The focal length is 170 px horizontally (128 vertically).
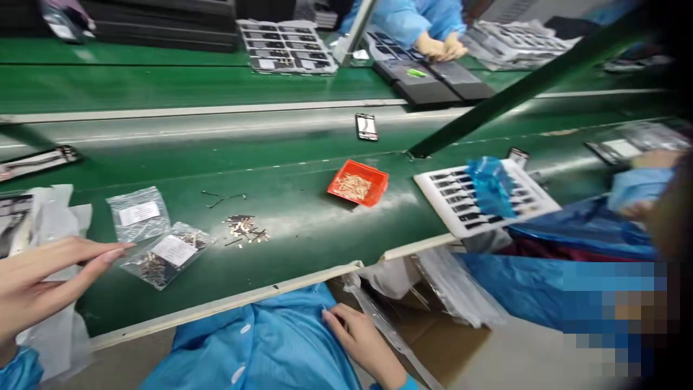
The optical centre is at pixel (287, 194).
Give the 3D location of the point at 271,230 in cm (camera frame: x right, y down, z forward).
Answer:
(-3.8, 11.4, 40.7)

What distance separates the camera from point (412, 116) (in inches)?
27.75

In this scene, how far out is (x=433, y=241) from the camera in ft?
1.51

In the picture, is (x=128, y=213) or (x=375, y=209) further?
(x=375, y=209)

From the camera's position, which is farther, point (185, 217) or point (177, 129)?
point (177, 129)

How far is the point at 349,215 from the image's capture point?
1.502 ft

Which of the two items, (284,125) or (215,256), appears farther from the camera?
(284,125)

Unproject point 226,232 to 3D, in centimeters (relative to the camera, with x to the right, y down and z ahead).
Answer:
(-14.1, 11.7, 39.1)

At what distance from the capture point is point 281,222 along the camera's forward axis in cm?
42.1

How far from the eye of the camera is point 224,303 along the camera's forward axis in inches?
13.27

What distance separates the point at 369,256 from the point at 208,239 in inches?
15.29

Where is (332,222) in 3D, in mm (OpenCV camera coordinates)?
(117, 96, 441)

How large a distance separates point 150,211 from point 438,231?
0.76 m

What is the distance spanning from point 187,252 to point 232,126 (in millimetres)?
505

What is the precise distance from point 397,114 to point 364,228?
0.65 m

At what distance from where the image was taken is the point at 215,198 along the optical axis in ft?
1.38

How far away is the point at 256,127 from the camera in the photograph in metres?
0.57

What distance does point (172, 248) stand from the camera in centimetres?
34.5

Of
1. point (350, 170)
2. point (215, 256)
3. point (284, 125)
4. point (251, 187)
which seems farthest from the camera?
point (284, 125)

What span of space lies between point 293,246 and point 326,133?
494 mm

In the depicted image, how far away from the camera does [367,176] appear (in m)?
0.48

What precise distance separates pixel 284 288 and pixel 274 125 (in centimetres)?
62.9

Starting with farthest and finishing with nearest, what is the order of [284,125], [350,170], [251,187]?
[284,125]
[350,170]
[251,187]
